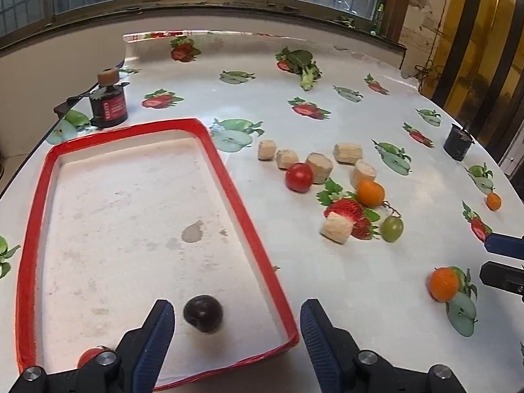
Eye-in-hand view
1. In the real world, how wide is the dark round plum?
0.031 metres
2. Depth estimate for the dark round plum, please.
0.183 metres
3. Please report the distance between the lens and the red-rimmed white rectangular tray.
0.247 metres
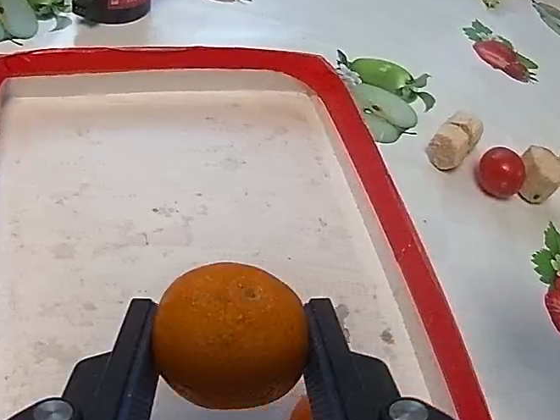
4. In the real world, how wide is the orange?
0.034 metres
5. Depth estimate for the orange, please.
0.104 metres
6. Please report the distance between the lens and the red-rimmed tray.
0.223 metres
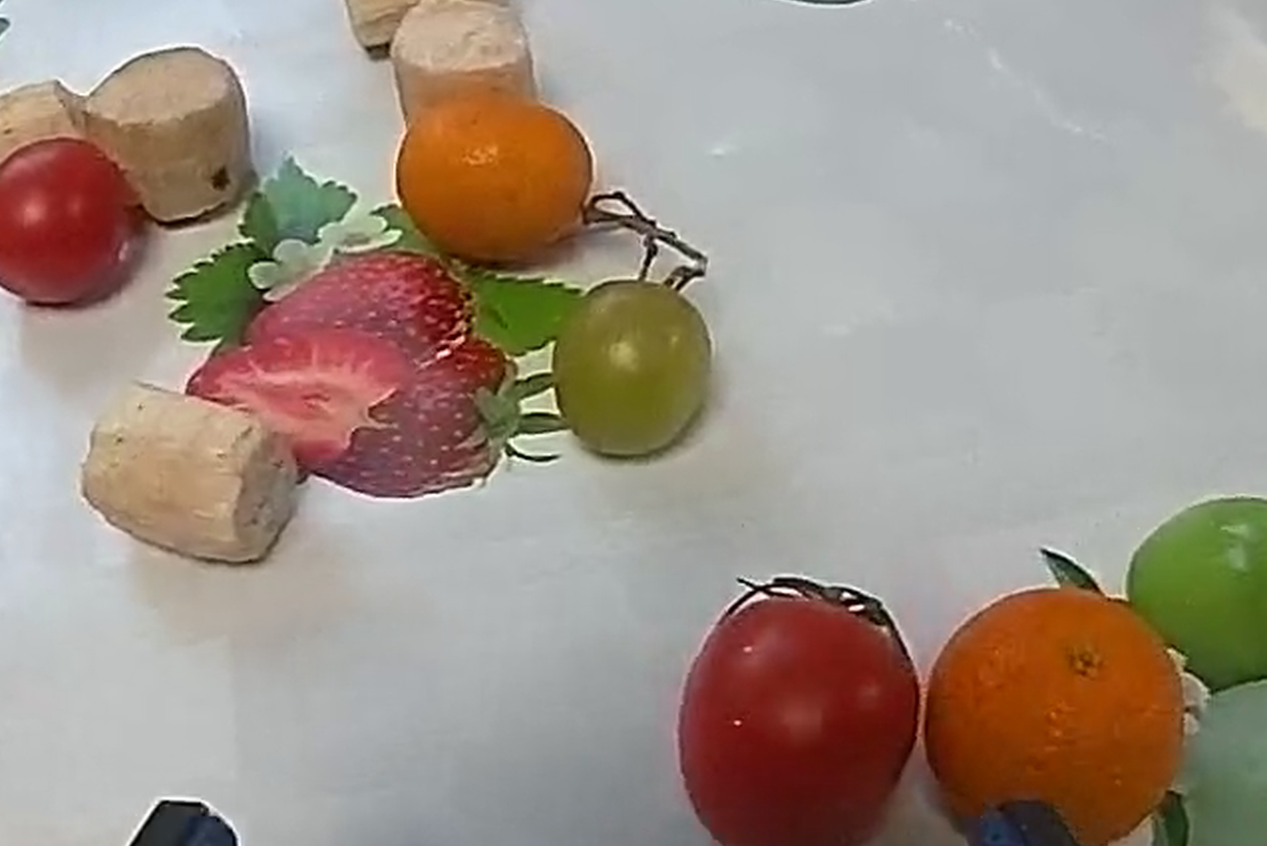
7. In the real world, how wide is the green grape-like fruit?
0.026 metres
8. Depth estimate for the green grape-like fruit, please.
0.192 metres
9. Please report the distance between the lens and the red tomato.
0.145 metres
